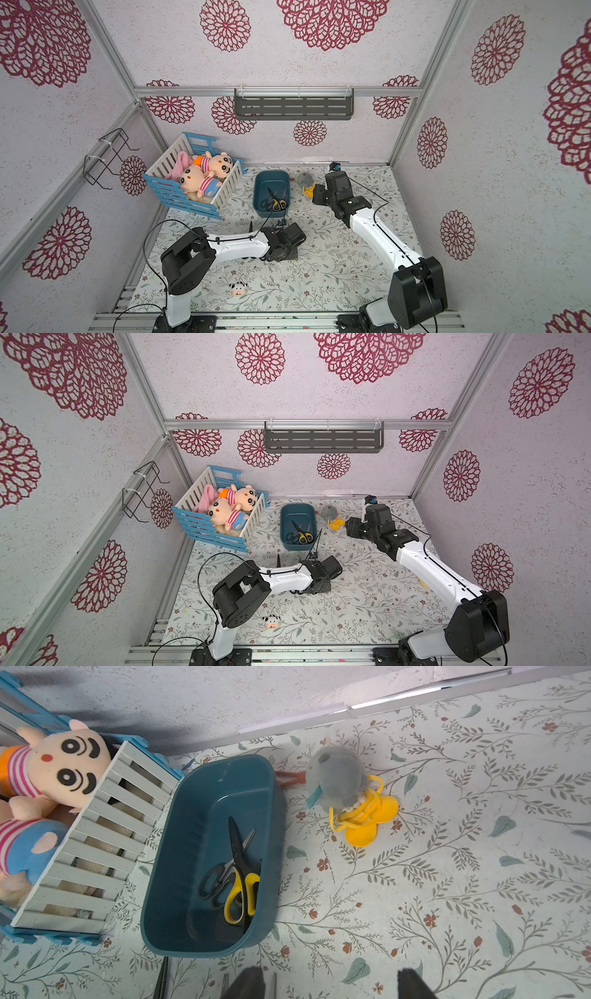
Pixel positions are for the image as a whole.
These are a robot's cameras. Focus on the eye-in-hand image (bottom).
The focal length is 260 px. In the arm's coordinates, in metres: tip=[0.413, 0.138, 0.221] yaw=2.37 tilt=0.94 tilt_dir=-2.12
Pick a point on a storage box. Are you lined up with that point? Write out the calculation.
Storage box: at (171, 852)
Going straight down, the gripper lands at: (384, 976)
Error right in the image ≈ -0.276 m
Error up in the image ≈ 0.142 m
Image right, in the arm's axes = (cos(yaw), sin(yaw)) = (cos(2.37), sin(2.37)) = (-0.717, 0.697)
Image up, in the arm's axes = (-sin(yaw), cos(yaw)) = (-0.697, -0.717)
Move = error right × image right + error up × image up = -0.276 × (-0.717, 0.697) + 0.142 × (-0.697, -0.717) = (0.099, -0.294) m
New position = tip + move = (0.413, 0.138) + (0.099, -0.294) = (0.512, -0.156) m
Distance to move = √(0.099² + (-0.294)²) = 0.310 m
Lined up (within 0.02 m)? 0.310 ≥ 0.02, so no
